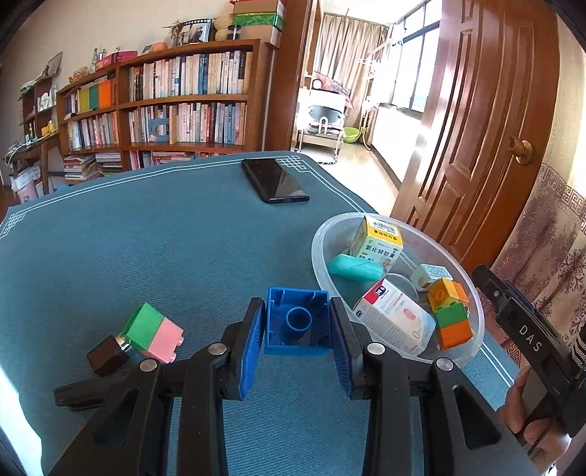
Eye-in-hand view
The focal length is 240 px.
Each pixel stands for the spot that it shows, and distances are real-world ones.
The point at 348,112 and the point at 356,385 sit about 4747 mm from each other.
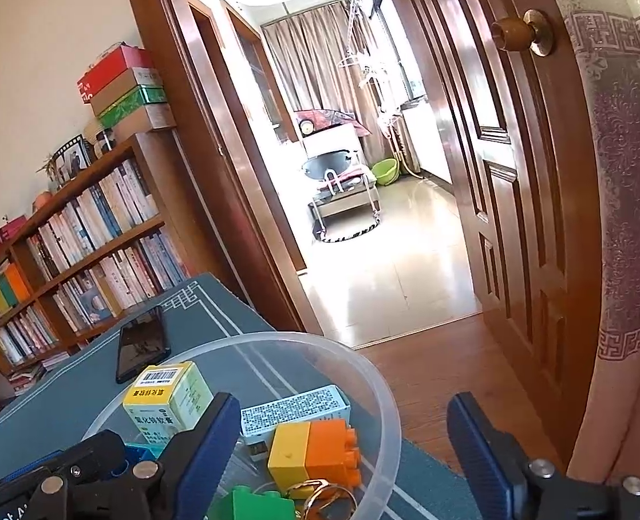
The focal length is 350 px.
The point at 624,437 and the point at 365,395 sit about 583 mm from each other.
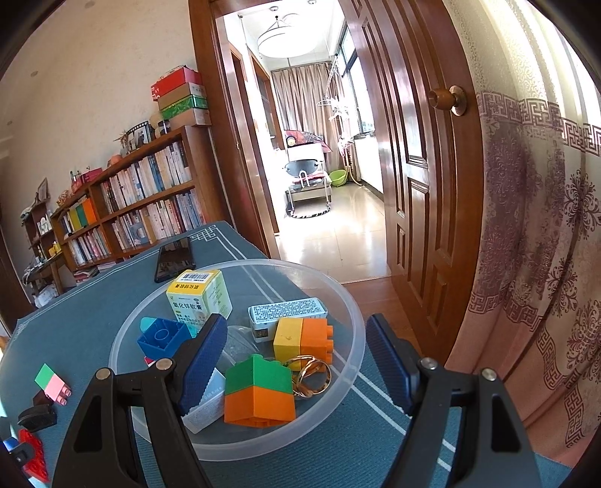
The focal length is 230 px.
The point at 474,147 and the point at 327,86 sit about 4433 mm from each other.
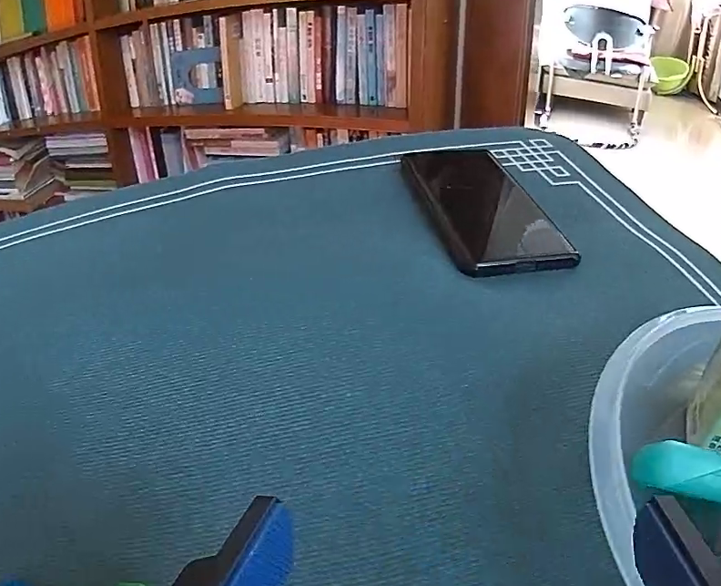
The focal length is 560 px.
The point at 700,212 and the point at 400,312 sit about 2238 mm from each other.
